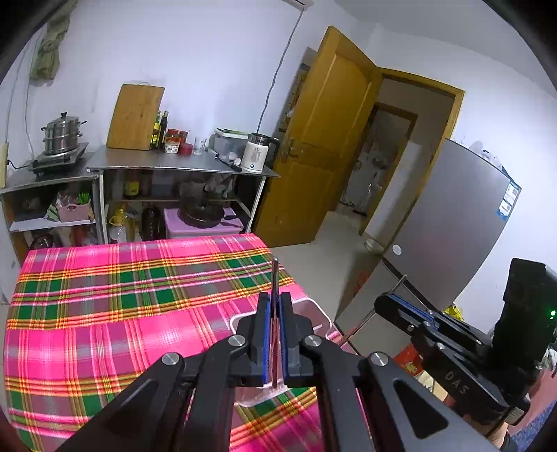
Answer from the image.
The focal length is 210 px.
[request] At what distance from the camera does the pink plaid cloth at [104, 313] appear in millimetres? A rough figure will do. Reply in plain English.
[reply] The depth is 299 millimetres.
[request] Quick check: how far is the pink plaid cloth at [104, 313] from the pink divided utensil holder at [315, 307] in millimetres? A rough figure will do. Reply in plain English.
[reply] Close to 399 millimetres.
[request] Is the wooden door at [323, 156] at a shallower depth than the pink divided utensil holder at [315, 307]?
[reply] Nope
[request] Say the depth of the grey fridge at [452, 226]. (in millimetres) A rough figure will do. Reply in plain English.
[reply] I'd estimate 767 millimetres.
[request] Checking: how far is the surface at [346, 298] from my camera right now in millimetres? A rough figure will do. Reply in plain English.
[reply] It's 1727 millimetres away.
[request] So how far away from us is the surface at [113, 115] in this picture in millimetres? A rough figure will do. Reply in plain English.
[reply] Somewhere near 881 millimetres.
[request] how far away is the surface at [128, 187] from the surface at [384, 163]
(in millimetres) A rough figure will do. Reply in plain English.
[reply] I'd say 3968 millimetres.
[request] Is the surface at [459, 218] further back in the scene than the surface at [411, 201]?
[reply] Nope
